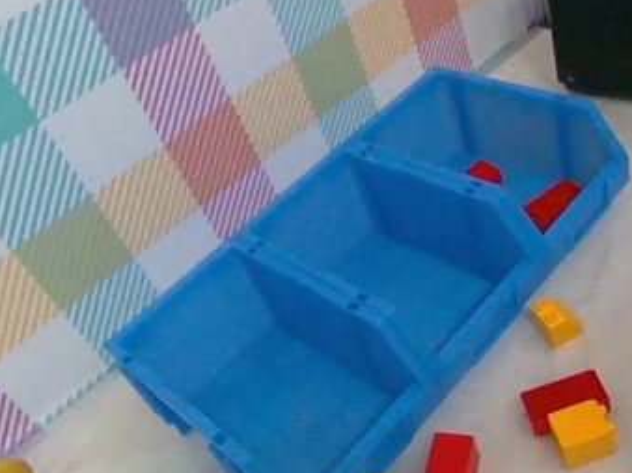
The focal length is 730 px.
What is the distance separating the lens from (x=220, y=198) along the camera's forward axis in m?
0.831

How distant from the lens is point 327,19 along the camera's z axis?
835 millimetres

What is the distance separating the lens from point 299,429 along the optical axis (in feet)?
2.140

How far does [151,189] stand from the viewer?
0.775 m

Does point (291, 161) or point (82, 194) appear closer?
point (82, 194)

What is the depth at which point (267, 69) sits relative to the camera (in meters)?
0.810

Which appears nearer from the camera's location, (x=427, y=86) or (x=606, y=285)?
(x=606, y=285)

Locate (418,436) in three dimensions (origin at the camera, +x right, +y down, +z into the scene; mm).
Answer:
(86, 167, 607)

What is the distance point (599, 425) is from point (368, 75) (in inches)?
20.73

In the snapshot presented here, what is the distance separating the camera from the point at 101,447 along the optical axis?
2.368ft

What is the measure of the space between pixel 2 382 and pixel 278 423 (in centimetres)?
28.4

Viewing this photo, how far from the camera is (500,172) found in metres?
0.785

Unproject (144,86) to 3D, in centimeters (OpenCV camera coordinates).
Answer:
(-16.5, -14.7, 73.3)

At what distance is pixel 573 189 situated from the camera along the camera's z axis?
28.27 inches

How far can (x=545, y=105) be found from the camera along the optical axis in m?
0.705

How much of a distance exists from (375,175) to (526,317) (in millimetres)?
202

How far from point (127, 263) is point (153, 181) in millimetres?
90

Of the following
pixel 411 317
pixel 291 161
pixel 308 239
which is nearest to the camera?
pixel 411 317

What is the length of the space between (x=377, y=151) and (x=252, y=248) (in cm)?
15.8

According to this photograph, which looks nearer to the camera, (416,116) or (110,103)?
(110,103)

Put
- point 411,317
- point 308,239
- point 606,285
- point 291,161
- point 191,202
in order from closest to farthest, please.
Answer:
1. point 606,285
2. point 411,317
3. point 308,239
4. point 191,202
5. point 291,161

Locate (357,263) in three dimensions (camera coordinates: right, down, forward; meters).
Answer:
(0.045, 0.028, 0.781)

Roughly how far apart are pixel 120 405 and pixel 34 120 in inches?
11.33
